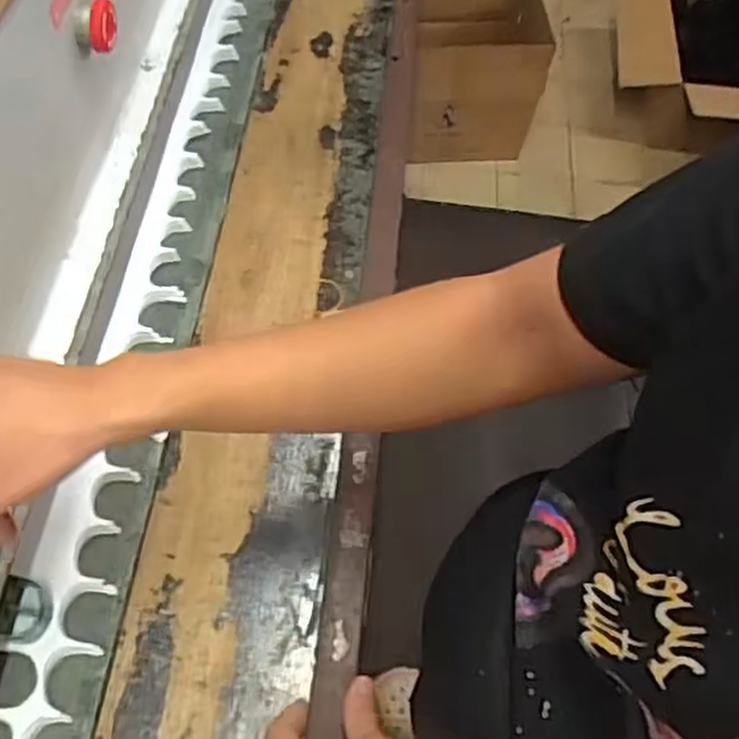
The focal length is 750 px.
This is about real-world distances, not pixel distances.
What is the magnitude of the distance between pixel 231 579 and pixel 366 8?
67.1 cm

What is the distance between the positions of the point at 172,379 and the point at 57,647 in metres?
0.255

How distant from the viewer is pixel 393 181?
722 millimetres

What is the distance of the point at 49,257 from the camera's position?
529mm

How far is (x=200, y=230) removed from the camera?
70.6 centimetres

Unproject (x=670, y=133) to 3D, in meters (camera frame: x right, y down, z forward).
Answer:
(0.742, -0.599, 1.932)

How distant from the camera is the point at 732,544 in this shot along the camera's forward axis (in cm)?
32.9

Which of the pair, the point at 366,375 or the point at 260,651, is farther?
the point at 260,651

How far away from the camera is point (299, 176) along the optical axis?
74.9 cm

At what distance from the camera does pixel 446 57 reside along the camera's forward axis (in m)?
1.712

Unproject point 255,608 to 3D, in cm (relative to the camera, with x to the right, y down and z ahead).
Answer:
(-8.6, 17.2, 56.1)

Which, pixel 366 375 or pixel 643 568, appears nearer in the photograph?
pixel 643 568

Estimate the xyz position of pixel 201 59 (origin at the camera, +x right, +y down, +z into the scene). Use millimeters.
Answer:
(-186, -342, 780)

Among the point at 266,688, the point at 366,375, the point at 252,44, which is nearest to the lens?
the point at 366,375

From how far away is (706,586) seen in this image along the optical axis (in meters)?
0.343

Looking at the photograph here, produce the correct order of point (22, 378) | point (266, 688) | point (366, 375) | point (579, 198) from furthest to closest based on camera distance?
point (579, 198) → point (266, 688) → point (366, 375) → point (22, 378)

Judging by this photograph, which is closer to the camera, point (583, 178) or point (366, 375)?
point (366, 375)

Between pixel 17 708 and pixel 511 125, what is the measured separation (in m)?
1.855

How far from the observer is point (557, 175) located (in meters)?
2.041

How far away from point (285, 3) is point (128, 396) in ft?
2.225

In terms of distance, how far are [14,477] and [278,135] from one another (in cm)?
52.9

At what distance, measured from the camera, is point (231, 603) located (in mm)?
561

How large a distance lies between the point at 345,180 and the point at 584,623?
19.42 inches
